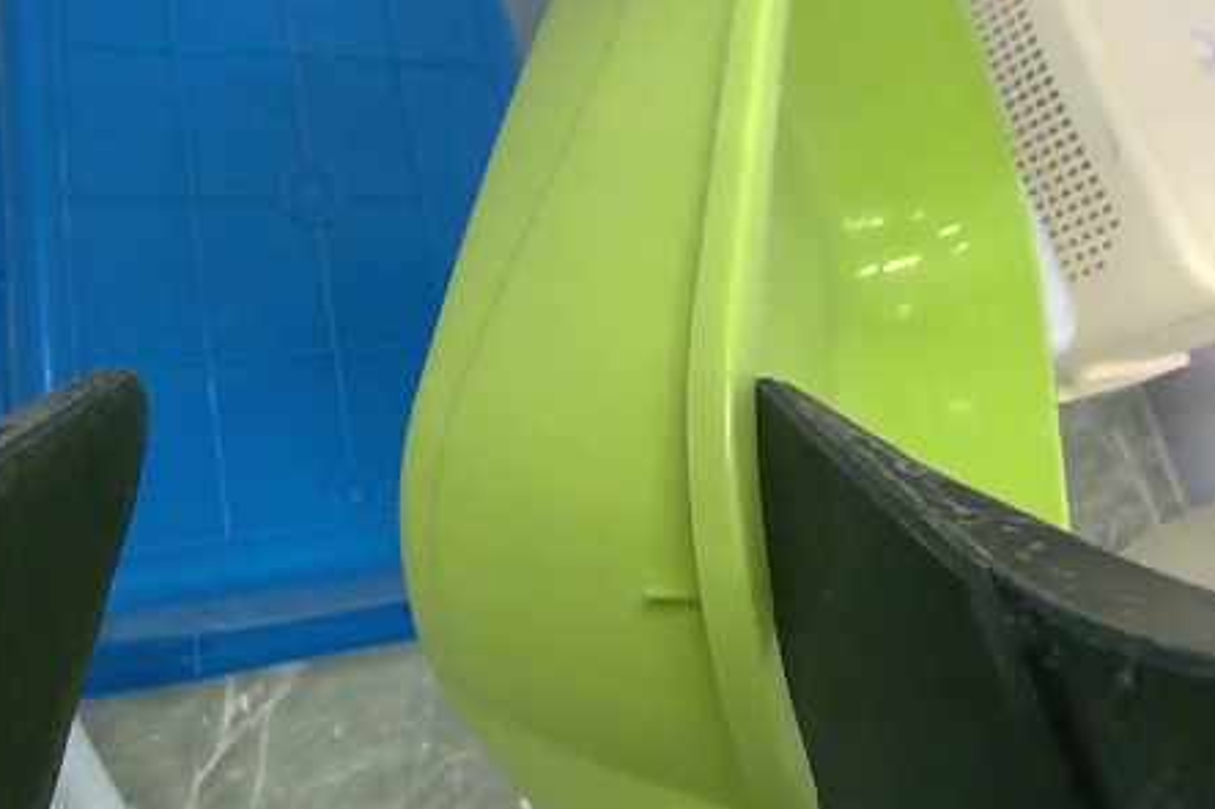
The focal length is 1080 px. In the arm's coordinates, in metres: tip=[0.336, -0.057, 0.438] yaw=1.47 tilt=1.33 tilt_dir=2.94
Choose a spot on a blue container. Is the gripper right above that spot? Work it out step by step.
Blue container: at (223, 111)
Spot straight below the gripper: (442, 441)
Gap right in the picture: about -0.011 m
Gap up in the picture: about 0.226 m
Picture right, in the arm's axes = (cos(yaw), sin(yaw)) = (cos(1.47), sin(1.47)) = (0.101, 0.995)
Picture up, in the arm's axes = (-sin(yaw), cos(yaw)) = (-0.995, 0.101)
Move = gap right * picture right + gap up * picture up = -0.011 * (0.101, 0.995) + 0.226 * (-0.995, 0.101) = (-0.226, 0.012) m
Target = tip + move = (0.336, -0.057) + (-0.226, 0.012) = (0.110, -0.045) m
Distance to move = sqrt((-0.226)^2 + 0.012^2) = 0.226 m
Lined up (within 0.02 m)? 0.226 >= 0.02, so no
